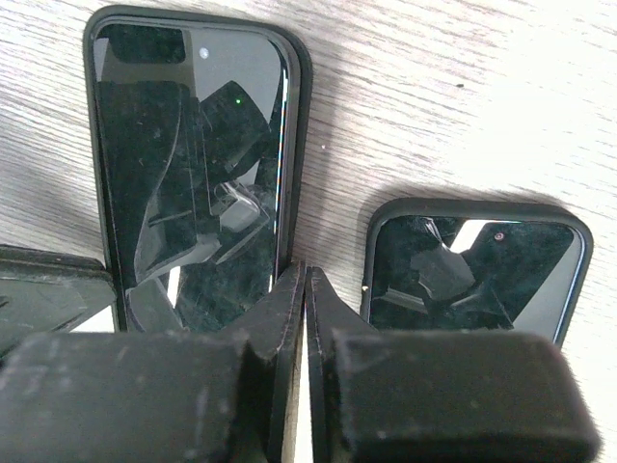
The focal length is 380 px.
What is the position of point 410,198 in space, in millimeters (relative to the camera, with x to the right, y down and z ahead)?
(36, -12, 135)

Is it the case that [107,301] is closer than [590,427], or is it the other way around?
[590,427]

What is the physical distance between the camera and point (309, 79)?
0.123 m

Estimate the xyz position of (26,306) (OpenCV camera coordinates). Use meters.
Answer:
(-0.098, 0.026, 0.130)

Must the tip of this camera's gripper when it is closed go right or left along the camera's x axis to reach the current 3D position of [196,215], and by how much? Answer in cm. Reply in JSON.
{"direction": "left", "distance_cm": 3.9}

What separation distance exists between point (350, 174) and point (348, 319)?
6.3 cm

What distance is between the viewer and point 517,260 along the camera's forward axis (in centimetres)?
12.9

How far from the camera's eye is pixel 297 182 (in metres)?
0.134

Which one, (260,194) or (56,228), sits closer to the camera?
(260,194)

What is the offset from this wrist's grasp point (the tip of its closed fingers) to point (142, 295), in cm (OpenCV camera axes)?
(-6.7, 0.9, 0.8)

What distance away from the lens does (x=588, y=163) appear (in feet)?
0.408

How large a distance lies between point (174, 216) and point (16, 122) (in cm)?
7.4

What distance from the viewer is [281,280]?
0.407ft

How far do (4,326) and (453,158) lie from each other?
163 mm

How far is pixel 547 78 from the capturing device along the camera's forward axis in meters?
0.116

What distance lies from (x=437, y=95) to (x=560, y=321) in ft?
0.304

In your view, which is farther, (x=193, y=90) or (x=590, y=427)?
(x=193, y=90)

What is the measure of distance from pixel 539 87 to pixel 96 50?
0.142 m

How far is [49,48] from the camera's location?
133 mm

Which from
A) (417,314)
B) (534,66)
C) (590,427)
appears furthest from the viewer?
(417,314)

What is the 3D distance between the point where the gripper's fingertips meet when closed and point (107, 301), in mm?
79

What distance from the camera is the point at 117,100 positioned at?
0.416ft

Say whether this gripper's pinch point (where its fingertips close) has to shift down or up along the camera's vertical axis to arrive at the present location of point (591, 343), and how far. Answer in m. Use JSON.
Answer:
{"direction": "down", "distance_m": 0.028}

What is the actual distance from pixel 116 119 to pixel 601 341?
0.667ft

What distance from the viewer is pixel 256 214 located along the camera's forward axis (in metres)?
0.135

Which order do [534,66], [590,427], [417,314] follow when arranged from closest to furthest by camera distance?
[590,427], [534,66], [417,314]

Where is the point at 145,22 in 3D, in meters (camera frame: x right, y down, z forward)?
(-0.052, -0.065, 0.117)
